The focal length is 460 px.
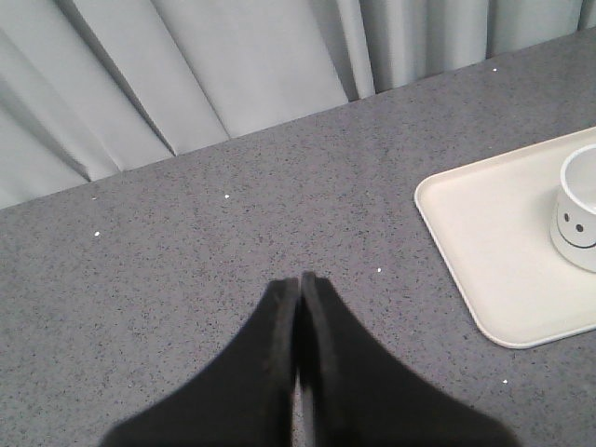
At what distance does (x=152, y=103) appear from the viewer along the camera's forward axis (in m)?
0.627

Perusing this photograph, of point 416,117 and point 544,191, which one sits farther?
point 416,117

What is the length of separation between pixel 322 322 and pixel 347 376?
0.021m

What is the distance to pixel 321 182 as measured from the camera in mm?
596

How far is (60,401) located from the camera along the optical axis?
479mm

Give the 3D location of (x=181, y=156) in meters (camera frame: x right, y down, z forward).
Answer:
(-0.181, -0.071, 0.703)

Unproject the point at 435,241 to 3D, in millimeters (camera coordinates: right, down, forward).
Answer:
(145, 41, 484)

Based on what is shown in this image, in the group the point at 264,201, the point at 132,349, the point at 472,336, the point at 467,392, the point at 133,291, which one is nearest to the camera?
the point at 467,392

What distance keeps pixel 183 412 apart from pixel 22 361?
1.873 feet

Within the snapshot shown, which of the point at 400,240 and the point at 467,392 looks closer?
the point at 467,392

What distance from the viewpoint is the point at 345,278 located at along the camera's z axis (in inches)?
19.39

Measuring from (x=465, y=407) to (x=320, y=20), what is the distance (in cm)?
61.3

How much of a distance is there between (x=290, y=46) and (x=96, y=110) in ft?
0.905

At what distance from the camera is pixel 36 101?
614 mm

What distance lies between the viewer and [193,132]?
68.1 centimetres

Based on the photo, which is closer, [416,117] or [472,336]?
[472,336]

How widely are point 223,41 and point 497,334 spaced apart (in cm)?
47.2

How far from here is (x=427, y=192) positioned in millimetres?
538

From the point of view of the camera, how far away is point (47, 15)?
527mm

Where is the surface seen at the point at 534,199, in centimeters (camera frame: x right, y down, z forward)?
(25.4, -0.3, 49.8)

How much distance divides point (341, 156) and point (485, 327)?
0.289m

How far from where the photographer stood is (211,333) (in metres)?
0.488

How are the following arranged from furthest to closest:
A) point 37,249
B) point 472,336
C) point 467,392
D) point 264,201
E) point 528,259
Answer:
point 37,249 → point 264,201 → point 528,259 → point 472,336 → point 467,392
